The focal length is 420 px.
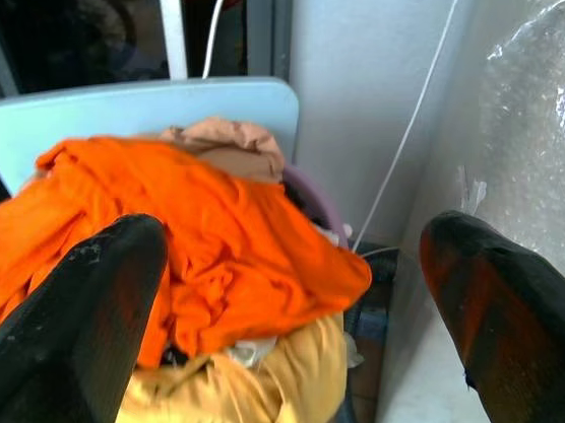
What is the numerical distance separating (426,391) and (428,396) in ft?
0.035

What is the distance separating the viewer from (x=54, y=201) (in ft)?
0.990

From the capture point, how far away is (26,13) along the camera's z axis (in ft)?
3.251

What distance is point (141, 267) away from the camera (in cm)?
8.5

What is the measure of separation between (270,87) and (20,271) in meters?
0.345

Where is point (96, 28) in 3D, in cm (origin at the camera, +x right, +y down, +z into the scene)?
(-46.1, -45.2, 100.5)

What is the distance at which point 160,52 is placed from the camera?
100.4 cm

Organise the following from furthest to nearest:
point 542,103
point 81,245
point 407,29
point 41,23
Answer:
point 41,23
point 407,29
point 542,103
point 81,245

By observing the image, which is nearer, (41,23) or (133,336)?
(133,336)

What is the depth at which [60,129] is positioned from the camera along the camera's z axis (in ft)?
1.527

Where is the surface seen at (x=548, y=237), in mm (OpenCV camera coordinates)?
(211, 21, 331)

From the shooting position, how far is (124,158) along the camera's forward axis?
314 mm

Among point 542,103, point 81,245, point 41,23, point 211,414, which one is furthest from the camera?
point 41,23

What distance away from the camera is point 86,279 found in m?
0.067

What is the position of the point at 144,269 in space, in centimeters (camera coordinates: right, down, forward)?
(-3.0, 1.2, 8.8)

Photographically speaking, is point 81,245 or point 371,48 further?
point 371,48

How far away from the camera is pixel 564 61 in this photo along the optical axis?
28.0cm

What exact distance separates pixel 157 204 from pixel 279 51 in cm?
64.4

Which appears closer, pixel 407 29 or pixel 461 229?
pixel 461 229

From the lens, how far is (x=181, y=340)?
264mm

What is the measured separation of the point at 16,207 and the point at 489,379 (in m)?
0.345

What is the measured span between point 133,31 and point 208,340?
94.3cm

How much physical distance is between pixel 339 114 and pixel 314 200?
54.1 cm
